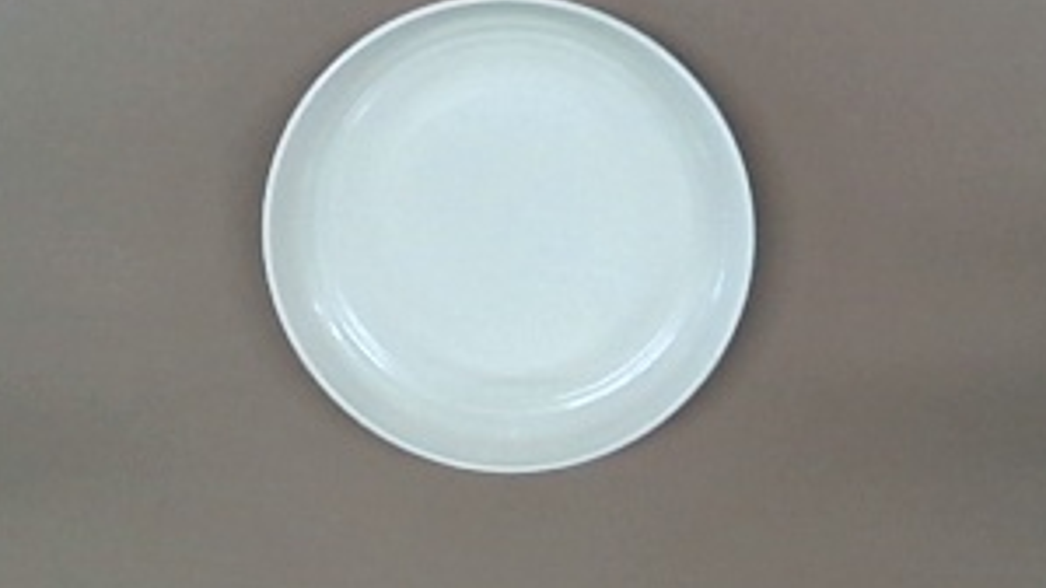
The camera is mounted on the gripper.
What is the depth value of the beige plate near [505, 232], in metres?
Somewhere near 0.567 metres.
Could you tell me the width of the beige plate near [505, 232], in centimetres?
I'd estimate 19.9 centimetres.
